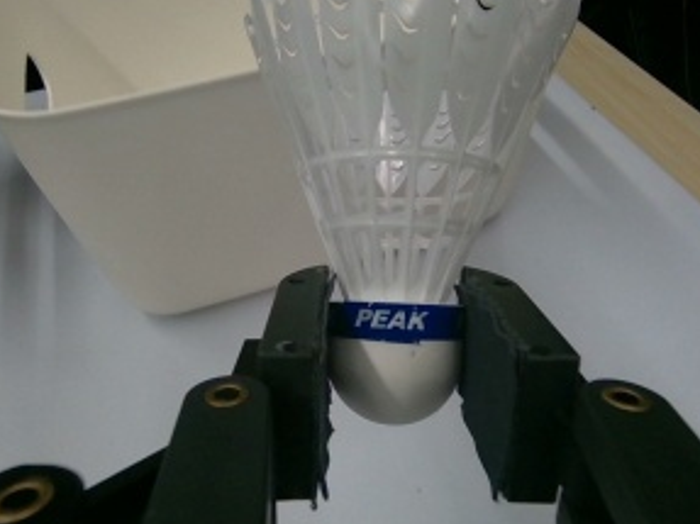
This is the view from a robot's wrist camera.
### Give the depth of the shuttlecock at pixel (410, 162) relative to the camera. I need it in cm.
About 8.5 centimeters

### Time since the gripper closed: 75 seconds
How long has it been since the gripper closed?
It has been 75 seconds since the gripper closed.

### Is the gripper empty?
No, it isn't.

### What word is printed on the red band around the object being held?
The band is blue rather than red, and the word on it is PEAK.

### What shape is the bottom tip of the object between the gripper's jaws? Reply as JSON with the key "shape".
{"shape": "rounded"}

